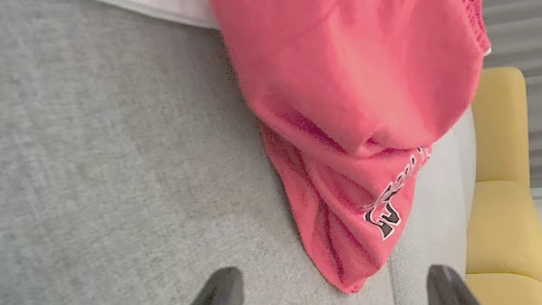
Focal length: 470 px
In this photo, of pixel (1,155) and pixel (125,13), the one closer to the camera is pixel (1,155).
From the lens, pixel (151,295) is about 0.157m away.
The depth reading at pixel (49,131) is 0.137m.
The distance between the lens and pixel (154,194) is 0.167m.
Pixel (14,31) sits 0.133m from the camera.
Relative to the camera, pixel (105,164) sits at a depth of 0.152m.
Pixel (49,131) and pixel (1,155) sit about 0.016m from each other.
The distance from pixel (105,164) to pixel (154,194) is 0.021m.
